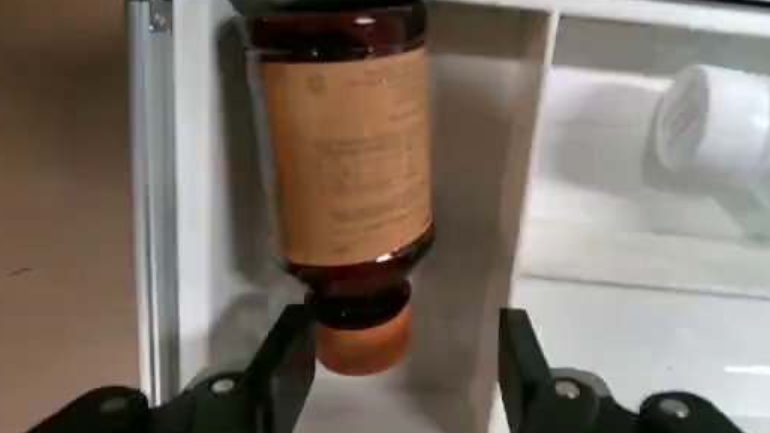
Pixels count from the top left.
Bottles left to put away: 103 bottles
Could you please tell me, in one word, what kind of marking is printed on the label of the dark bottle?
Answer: Text
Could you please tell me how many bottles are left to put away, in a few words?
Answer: 103 bottles
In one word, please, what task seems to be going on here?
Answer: Pick-and-place
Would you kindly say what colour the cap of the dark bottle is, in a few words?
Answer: Orange
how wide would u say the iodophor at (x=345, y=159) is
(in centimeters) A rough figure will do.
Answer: 4
